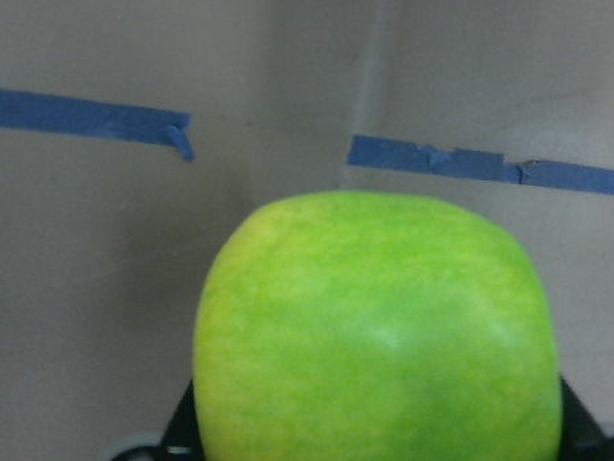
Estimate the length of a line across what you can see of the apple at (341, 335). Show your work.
Actual size ≈ 8.0 cm
Endpoints: (194, 335), (552, 335)
Size in the image = 552 - 194 = 358 px
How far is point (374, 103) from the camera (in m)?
0.20
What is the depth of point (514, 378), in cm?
12.6
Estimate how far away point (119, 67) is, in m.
0.17
